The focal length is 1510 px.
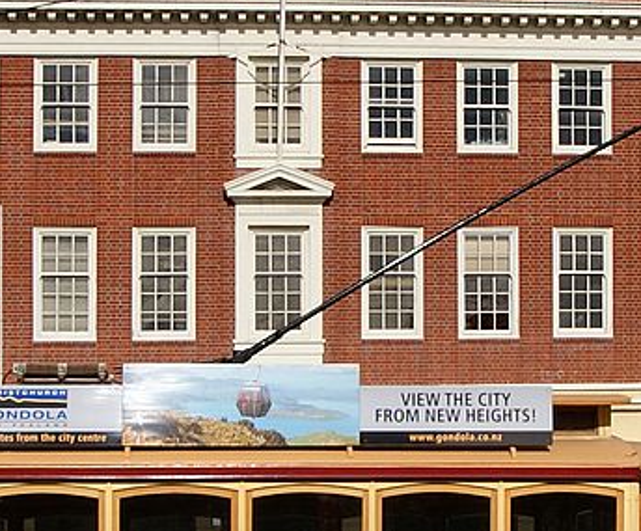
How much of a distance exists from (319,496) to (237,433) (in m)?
0.74

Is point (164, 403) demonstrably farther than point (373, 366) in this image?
No

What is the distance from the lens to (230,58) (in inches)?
983

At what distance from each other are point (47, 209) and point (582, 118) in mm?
8998

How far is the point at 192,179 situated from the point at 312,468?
1483 centimetres

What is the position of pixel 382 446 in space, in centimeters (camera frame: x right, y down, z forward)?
(45, 130, 1082)

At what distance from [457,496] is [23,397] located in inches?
125

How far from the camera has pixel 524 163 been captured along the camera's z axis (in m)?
25.4

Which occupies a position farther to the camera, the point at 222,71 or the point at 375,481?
the point at 222,71

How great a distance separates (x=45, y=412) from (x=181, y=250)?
14349 millimetres

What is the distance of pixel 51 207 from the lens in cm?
2482

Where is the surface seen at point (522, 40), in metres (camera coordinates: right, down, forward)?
(3.34, -3.71, 25.37)

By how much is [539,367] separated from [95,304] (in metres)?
7.35

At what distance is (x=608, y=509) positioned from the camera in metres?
10.8

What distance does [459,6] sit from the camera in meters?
25.0

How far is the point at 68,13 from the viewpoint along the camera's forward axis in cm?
2473

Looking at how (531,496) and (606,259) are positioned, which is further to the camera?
(606,259)

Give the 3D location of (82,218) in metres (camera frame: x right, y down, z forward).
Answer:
(-3.91, -0.76, 24.84)

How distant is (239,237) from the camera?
24819 mm

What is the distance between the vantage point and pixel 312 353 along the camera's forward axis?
24309 millimetres

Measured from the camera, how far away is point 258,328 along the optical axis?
24.7m
